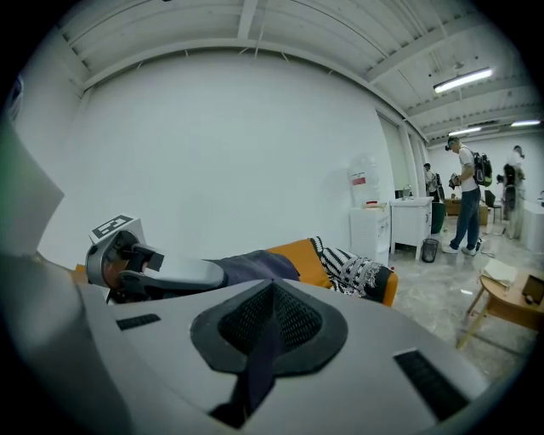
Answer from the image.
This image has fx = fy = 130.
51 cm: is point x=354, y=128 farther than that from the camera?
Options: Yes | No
Yes
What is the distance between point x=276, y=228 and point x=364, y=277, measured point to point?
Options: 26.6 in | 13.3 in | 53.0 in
26.6 in
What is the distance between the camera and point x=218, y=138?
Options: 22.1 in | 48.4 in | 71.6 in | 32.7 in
32.7 in
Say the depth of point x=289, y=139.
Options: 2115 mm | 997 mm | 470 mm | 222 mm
997 mm
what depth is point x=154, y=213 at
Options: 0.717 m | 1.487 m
0.717 m
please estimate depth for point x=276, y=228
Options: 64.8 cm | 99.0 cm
99.0 cm
